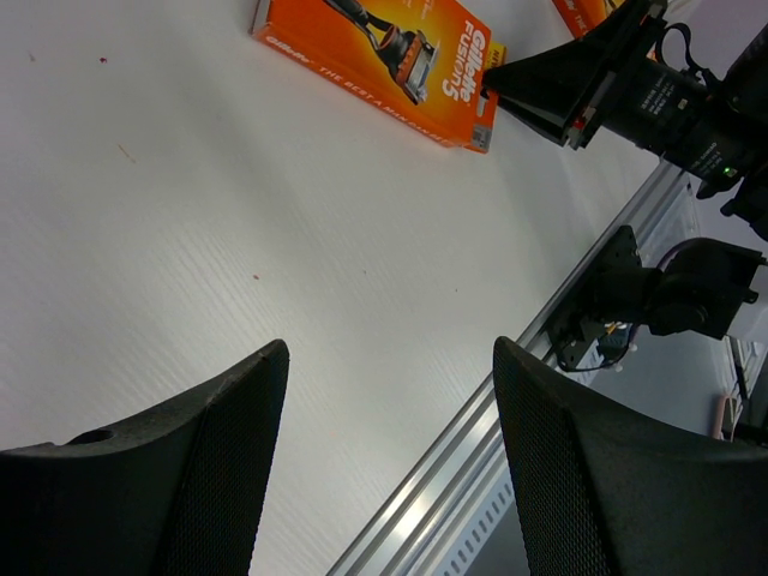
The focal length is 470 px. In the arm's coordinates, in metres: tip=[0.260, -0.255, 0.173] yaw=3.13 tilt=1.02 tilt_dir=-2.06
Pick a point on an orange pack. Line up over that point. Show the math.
Orange pack: pixel (412, 57)
Where the gripper would land: (221, 317)
Gap right in the image ~ 0.126 m
Gap up in the image ~ 0.180 m
Image right, in the arm's axes = (cos(yaw), sin(yaw)) = (cos(3.13), sin(3.13)) = (-1.000, 0.012)
Image up, in the arm's axes = (-sin(yaw), cos(yaw)) = (-0.012, -1.000)
Move = gap right * image right + gap up * image up = 0.126 * (-1.000, 0.012) + 0.180 * (-0.012, -1.000) = (-0.128, -0.178) m
Goal = tip + move = (0.260, -0.255) + (-0.128, -0.178) = (0.132, -0.433) m
Length of the move = sqrt((-0.128)**2 + (-0.178)**2) = 0.219 m
Lined up before moving (within 0.02 m)? 0.219 >= 0.02, so no
